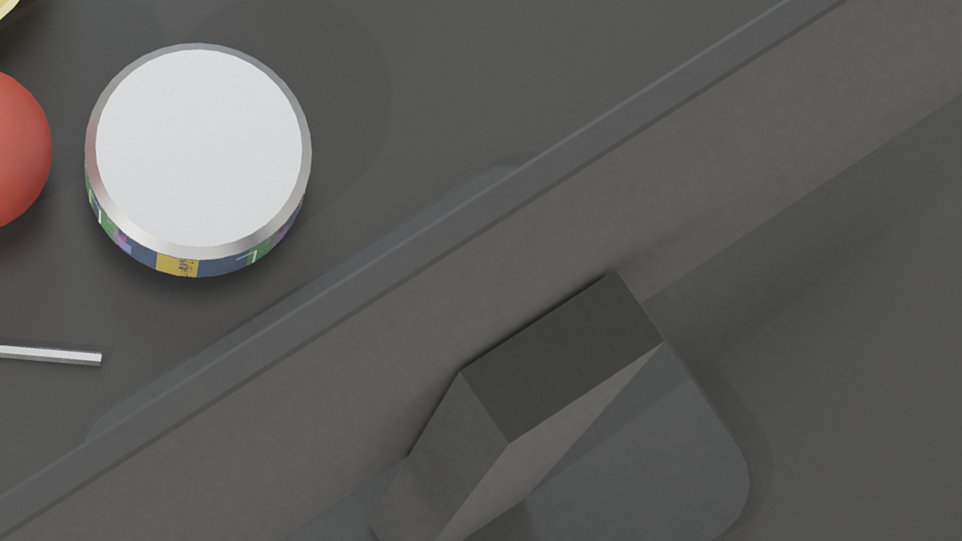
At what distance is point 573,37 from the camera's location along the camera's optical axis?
114.0 centimetres

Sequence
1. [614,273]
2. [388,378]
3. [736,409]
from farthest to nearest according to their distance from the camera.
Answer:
[736,409] → [614,273] → [388,378]

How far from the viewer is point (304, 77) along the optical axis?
3.676 ft

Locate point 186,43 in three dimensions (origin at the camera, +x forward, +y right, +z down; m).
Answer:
(1.085, -0.112, -0.086)

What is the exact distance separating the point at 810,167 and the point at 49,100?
0.330 m

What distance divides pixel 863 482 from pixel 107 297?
30.0 cm

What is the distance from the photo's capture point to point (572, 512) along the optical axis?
108.2 cm

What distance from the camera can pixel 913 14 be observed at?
73.7cm

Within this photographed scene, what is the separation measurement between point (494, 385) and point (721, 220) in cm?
12.2

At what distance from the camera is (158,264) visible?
1.079 m

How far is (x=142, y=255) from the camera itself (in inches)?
42.41

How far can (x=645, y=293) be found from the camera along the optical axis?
37.73 inches

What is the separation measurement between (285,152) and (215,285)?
2.41 inches

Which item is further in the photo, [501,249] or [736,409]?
[736,409]

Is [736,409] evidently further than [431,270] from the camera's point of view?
Yes

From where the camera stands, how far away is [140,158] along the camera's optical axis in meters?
1.067

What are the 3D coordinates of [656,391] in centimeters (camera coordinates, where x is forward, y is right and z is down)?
(109.8, 6.7, 4.7)

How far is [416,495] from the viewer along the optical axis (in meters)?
0.963

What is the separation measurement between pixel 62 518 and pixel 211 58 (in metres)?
0.485

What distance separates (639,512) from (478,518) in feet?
0.304

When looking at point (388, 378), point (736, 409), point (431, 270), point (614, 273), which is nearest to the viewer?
point (431, 270)

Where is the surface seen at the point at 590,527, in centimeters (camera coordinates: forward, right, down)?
(108.2, 4.1, 9.7)

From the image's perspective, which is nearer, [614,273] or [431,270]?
[431,270]
